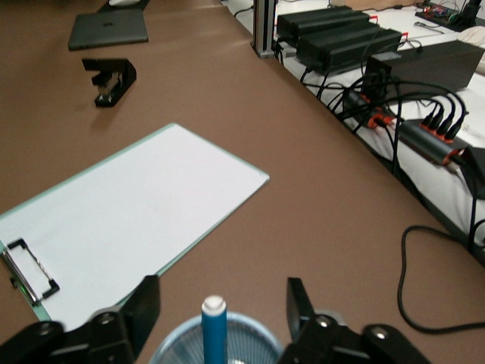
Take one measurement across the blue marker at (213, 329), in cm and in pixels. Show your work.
Actual span ≈ 1.5 cm
Opposite edges: (202, 329), (226, 329)
Span in pixels = 226 − 202 = 24 px
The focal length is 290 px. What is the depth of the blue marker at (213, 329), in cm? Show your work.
Depth = focal length × actual span / span in pixels = 290 × 1.5 / 24 = 18.1 cm
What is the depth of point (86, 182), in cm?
41.9
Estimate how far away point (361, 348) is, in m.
0.102
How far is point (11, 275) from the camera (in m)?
0.313
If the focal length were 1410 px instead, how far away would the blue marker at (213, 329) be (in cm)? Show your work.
Depth = focal length × actual span / span in pixels = 1410 × 1.5 / 24 = 88.1 cm
